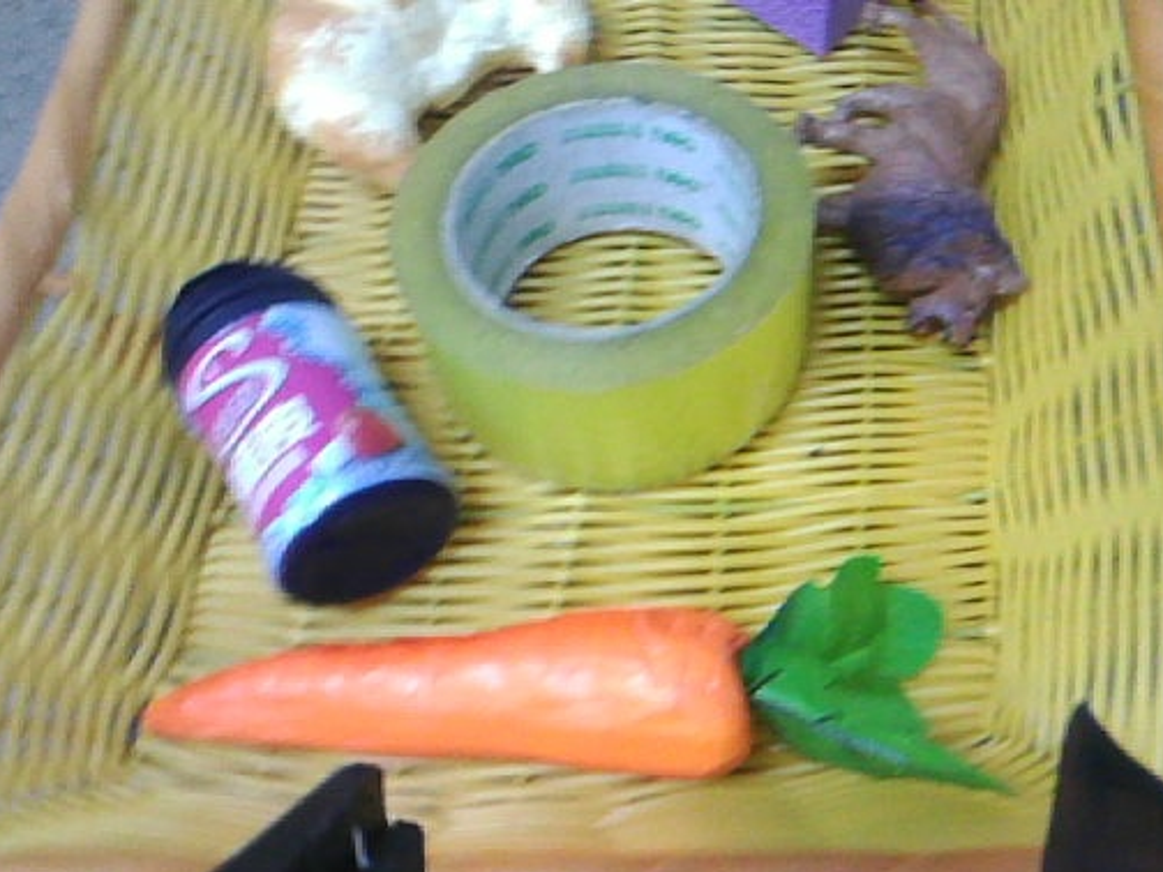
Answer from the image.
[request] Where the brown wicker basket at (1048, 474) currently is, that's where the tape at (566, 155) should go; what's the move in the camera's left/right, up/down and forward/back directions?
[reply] right by 0.130m / down by 0.094m / back by 0.035m
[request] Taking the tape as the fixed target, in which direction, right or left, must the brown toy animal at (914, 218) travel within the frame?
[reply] left
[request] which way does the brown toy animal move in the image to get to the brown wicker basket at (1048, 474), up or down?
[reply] down
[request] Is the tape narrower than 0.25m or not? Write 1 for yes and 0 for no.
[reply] 1
